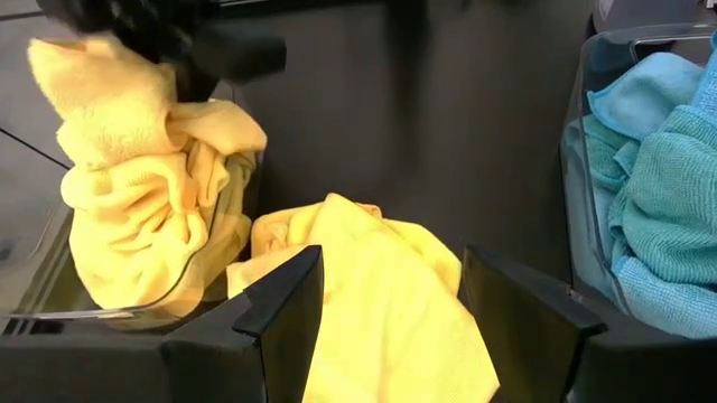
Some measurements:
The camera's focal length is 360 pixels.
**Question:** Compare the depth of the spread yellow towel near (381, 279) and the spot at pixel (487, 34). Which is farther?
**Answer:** The spot at pixel (487, 34).

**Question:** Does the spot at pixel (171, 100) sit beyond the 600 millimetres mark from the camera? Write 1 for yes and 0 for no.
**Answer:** 0

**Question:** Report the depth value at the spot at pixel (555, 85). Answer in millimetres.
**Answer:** ~416 millimetres.

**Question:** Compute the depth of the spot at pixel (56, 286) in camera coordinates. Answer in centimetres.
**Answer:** ~38.2 centimetres.

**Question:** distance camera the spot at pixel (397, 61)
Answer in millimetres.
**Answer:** ~482 millimetres.

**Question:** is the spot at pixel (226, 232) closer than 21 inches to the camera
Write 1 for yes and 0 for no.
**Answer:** 1

